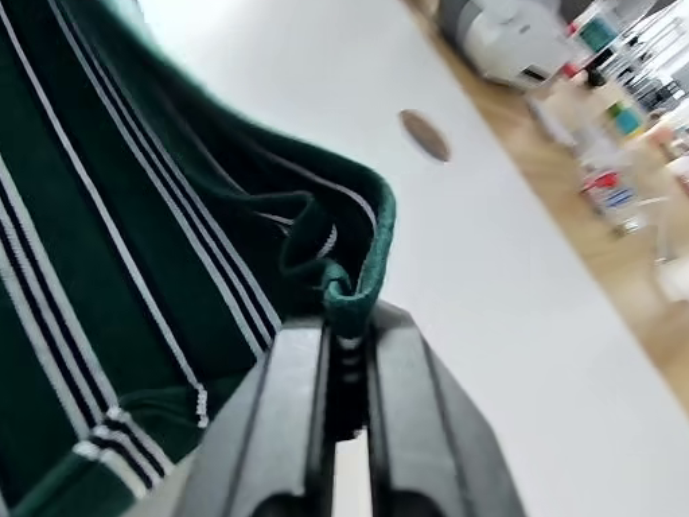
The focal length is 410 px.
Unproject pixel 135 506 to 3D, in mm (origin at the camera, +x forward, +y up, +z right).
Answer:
(69, -43, -36)

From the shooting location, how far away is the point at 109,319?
0.278 feet

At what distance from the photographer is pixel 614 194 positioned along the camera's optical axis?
0.45m

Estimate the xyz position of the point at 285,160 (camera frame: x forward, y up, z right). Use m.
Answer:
(0.106, 0.025, -0.015)

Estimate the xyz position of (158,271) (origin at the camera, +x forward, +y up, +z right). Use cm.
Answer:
(9.8, -0.3, -4.4)

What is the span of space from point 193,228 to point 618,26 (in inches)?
28.31

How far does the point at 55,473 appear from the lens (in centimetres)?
6.6

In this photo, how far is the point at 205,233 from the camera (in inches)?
4.24

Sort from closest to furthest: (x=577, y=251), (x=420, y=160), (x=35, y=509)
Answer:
(x=35, y=509) → (x=420, y=160) → (x=577, y=251)

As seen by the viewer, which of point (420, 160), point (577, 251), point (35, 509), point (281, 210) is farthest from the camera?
point (577, 251)

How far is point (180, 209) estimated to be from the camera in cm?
10.9

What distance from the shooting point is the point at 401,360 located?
64mm

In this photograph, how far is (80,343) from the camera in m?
0.08

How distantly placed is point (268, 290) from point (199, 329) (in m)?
0.02

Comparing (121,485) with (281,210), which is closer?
(121,485)

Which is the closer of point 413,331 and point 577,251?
point 413,331

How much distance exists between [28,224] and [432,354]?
3.35 inches

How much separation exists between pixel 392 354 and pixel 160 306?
5.7 cm

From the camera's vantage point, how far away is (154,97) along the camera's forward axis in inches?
4.73

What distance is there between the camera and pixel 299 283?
4.09 inches

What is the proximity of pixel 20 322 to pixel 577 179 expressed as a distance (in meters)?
0.53
